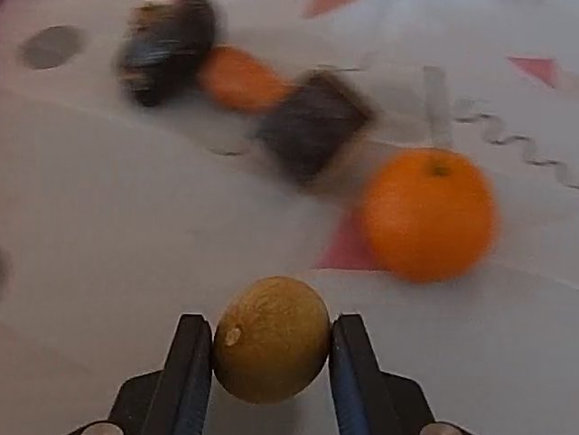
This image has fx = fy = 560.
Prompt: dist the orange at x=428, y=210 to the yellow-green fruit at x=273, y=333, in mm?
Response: about 61 mm

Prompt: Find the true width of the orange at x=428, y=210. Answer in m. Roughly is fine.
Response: about 0.04 m

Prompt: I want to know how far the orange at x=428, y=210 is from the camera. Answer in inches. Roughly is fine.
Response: about 6 in

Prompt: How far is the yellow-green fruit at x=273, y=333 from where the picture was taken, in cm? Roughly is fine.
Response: about 11 cm

